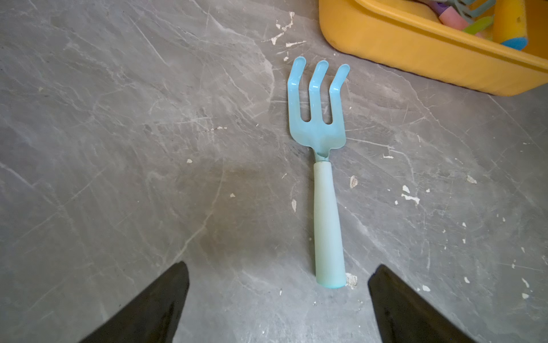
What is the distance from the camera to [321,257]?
0.16 meters

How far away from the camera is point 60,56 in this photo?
0.18 meters

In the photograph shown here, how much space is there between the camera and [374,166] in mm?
217

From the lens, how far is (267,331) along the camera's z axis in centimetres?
15.7

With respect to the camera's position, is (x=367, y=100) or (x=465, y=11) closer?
(x=367, y=100)

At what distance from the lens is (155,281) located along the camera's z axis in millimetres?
82

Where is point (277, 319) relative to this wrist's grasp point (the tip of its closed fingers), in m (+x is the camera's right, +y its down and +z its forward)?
(0.001, 0.070, 0.066)

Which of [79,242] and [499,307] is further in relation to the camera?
[499,307]

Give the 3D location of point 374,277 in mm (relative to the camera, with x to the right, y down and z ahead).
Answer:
(48, 50, 93)

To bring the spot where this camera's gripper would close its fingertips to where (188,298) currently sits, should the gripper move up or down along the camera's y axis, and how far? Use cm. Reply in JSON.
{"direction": "down", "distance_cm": 4.8}

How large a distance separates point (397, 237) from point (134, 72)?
0.31 meters

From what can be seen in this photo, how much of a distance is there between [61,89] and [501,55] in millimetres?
445

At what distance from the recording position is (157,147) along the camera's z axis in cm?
17.5

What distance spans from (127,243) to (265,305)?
4.81 inches

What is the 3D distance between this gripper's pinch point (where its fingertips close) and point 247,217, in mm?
85

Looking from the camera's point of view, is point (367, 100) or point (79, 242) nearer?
point (79, 242)

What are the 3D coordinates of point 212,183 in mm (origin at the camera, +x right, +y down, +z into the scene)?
(-58, 15, 178)

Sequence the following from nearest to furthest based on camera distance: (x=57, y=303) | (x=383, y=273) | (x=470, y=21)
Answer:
(x=383, y=273)
(x=57, y=303)
(x=470, y=21)

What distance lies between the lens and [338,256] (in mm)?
163

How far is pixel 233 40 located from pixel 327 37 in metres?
0.11

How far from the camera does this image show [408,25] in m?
0.19

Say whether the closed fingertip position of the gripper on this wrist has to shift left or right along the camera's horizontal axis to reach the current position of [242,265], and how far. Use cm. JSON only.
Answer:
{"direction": "left", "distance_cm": 2.9}

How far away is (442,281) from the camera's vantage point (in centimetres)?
19.9

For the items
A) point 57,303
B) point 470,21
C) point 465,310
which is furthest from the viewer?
point 470,21

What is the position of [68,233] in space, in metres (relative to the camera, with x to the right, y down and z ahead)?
(-0.159, 0.048, 0.147)

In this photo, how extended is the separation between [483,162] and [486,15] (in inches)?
9.74

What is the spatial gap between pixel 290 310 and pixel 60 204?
20.3cm
